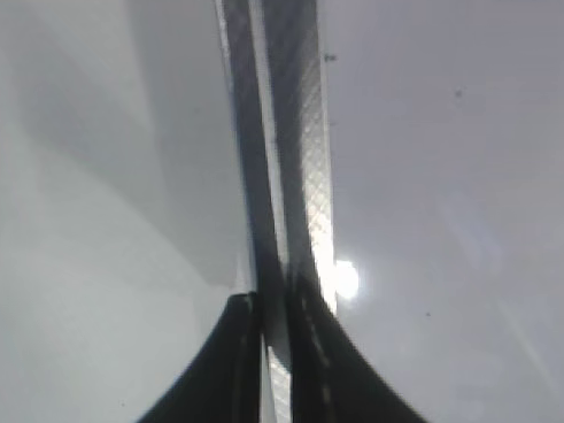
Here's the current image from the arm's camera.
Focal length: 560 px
the point at (349, 64) distance from lens - 5 inches
depth order the point at (341, 375) vs the point at (140, 28) - farther - The point at (140, 28)
camera-nearest of the point at (87, 340) and the point at (126, 74) - The point at (126, 74)
camera depth of the point at (238, 330) - 4 inches
